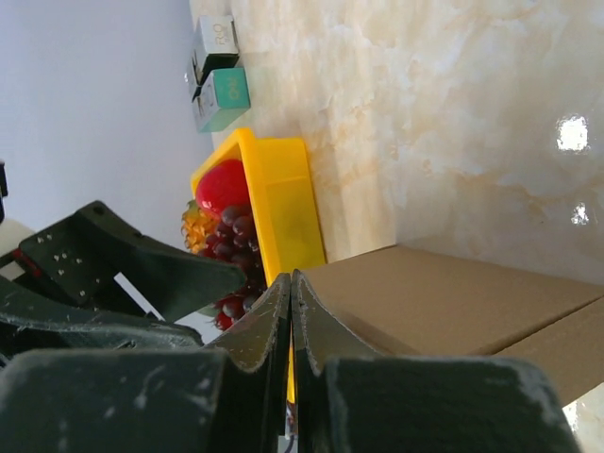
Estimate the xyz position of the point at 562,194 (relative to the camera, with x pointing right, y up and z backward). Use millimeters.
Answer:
(100, 13, -140)

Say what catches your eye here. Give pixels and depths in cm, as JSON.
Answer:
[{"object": "yellow tray", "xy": [284, 212], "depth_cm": 32.2}]

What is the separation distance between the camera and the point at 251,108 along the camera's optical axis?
458mm

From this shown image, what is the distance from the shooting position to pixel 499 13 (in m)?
0.148

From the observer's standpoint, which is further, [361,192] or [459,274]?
[361,192]

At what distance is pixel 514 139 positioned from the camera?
0.154 metres

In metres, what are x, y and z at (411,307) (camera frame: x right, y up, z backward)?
(0.042, -0.030, -0.142)

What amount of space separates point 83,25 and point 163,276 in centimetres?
61.1

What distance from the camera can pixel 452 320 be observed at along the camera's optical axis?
12.7 cm

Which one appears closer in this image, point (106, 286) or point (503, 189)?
point (503, 189)

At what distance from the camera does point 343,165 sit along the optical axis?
0.933ft

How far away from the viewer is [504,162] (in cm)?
16.0

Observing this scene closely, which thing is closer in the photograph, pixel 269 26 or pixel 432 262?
pixel 432 262

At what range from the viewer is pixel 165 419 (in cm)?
3.0

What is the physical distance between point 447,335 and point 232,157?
311 millimetres

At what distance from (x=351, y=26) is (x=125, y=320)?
221 mm

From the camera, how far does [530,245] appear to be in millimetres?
157

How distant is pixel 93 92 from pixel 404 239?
0.653m
